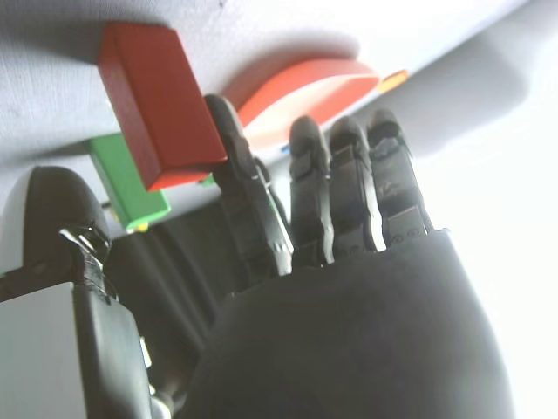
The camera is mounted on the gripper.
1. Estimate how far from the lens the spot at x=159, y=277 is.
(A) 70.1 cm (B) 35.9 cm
A
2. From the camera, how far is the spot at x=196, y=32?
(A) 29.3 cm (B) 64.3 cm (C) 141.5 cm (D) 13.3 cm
D
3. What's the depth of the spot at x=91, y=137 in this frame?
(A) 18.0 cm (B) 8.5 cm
A
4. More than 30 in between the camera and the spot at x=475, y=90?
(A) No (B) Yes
A
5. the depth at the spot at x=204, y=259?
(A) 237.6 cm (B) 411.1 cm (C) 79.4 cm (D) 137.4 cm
C
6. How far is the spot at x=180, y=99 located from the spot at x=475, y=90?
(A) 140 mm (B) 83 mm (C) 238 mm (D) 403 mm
D
